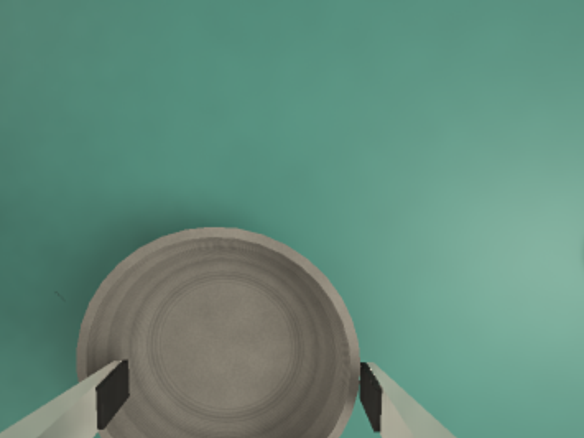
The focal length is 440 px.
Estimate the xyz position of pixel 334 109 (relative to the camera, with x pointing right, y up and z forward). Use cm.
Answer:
(1.4, 3.6, 15.6)

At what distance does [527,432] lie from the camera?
16.3cm

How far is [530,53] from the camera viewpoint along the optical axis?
157 millimetres

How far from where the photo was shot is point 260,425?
0.497 feet

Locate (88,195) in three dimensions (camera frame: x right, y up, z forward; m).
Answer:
(-0.072, 0.007, 0.154)

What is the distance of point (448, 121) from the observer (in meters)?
0.16

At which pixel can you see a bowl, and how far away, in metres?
(222, 353), 0.154 metres

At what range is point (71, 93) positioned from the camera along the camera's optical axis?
6.01 inches

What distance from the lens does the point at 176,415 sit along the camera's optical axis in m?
0.15

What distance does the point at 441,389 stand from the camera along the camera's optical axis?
161mm

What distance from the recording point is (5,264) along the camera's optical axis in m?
0.15
